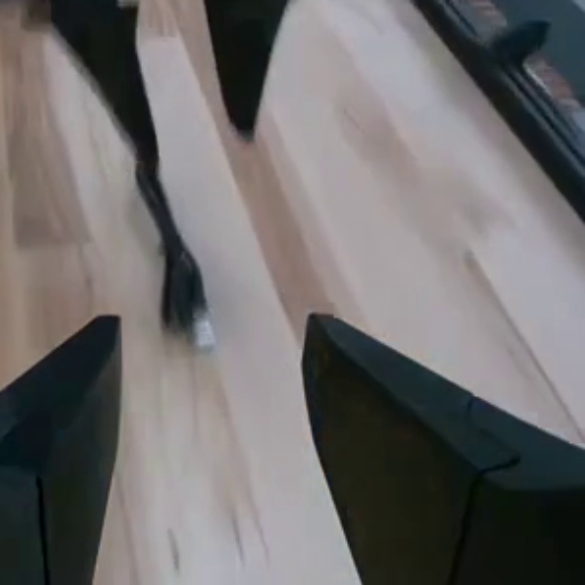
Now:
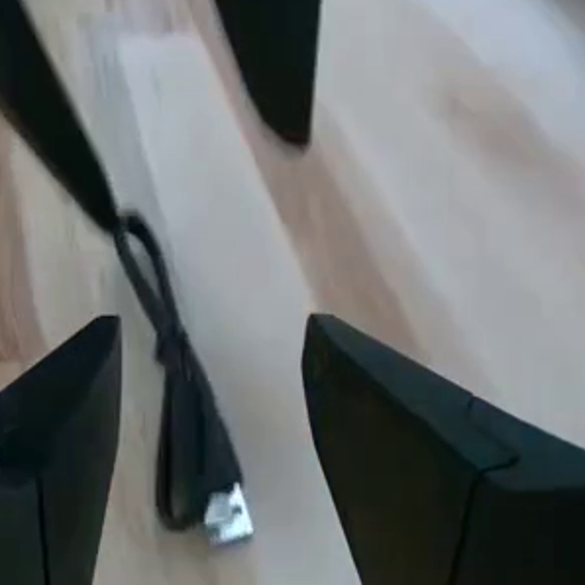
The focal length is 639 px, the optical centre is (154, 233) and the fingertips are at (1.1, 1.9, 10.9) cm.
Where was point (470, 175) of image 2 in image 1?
[351, 163]
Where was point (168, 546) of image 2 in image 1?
[170, 345]
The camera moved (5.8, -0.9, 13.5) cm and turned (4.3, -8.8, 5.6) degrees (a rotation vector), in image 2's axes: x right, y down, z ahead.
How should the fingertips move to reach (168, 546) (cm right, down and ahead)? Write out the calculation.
Same point in image 1: (170, 345)
Lens distortion: small
Corrected for the turn = (170, 345) rotated by (-4.3, 8.8, -5.6) degrees = (284, 391)
Parallax in y = 391 - 546 = -155 px
Pixels from centre = 391 - 233 = 158 px
Depth = (focal length * move down - pixels from centre * move ahead) / parallax = (639 * (-0.9) - 158 * 13.5) / (-155) = (-575.1 - 2133) / (-155) = -2708.1 / (-155) = 17.5 cm
Right of the camera = (x - centre x) * depth / focal length = (168 - 154) * 17.5 / 639 = 0.4 cm
Down from the camera = (y - centre y) * depth / focal length = (546 - 233) * 17.5 / 639 = 8.6 cm
Offset = (right, down, depth) - fingertips = (0.4, 8.6, 17.5) - (1.1, 1.9, 10.9) = (-0.7, 6.7, 6.6) cm
Would the fingertips close on that exact spot? no
